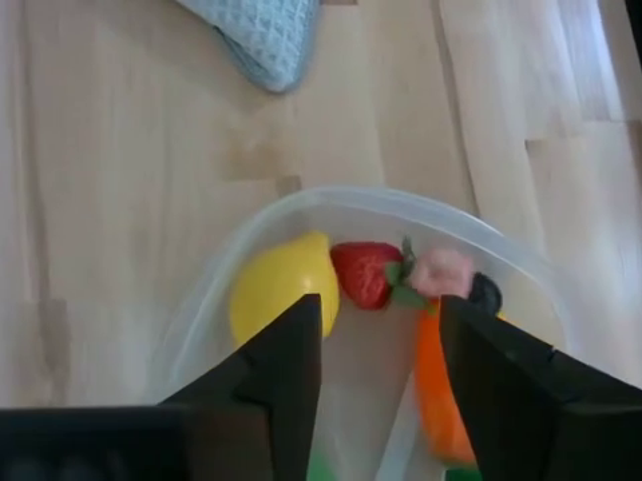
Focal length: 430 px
depth reading for the orange carrot at pixel (434, 388) - 18.0 cm.
range to the strawberry at pixel (364, 271) - 18.8 cm.
the yellow lemon at pixel (276, 289) distance from viewpoint - 16.7 cm.
camera-to-tupperware at pixel (325, 198) distance - 21.6 cm.
the spot at (47, 414) distance from lens - 3.7 cm.
distance camera to the spot at (340, 384) - 20.6 cm.
the spot at (272, 382) depth value - 6.5 cm.
